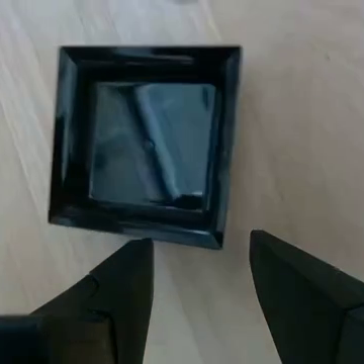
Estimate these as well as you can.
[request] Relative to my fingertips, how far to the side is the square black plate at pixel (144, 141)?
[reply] It comes to 18 millimetres left.
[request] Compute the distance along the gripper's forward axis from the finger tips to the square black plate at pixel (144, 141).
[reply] 11 millimetres from the fingertips.
